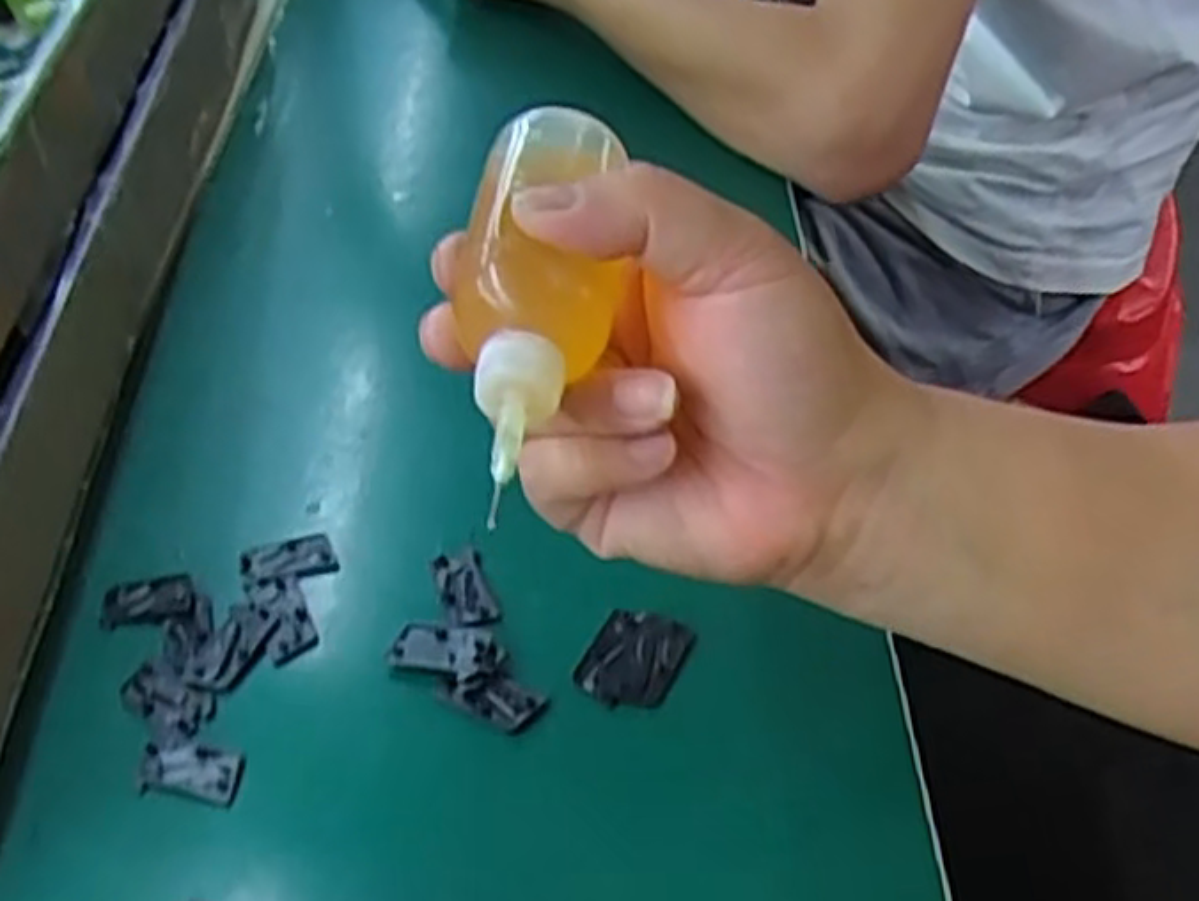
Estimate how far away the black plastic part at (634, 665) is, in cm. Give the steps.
Opposite edges: (663, 615), (610, 708)
Physical span: about 3.5 cm
Span in the image = sqrt((663 - 610)^2 + (708 - 615)^2) = 107 px
Focal length: about 1200 px
Distance from the camera = focal length * physical span / span in the image = 1200 * 3.5 / 107 = 39.3 cm
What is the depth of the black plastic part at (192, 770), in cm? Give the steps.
Opposite edges: (141, 762), (241, 780)
Physical span: about 3.2 cm
Span in the image = sqrt((241 - 141)^2 + (780 - 762)^2) = 102 px
Distance from the camera = focal length * physical span / span in the image = 1200 * 3.2 / 102 = 37.6 cm
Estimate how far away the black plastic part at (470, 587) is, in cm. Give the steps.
Opposite edges: (450, 555), (478, 626)
Physical span: about 2.7 cm
Span in the image = sqrt((478 - 450)^2 + (626 - 555)^2) = 76 px
Distance from the camera = focal length * physical span / span in the image = 1200 * 2.7 / 76 = 42.6 cm
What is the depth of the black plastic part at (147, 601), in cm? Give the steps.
Opposite edges: (100, 610), (195, 594)
Physical span: about 3.4 cm
Span in the image = sqrt((195 - 100)^2 + (610 - 594)^2) = 96 px
Distance from the camera = focal length * physical span / span in the image = 1200 * 3.4 / 96 = 42.5 cm
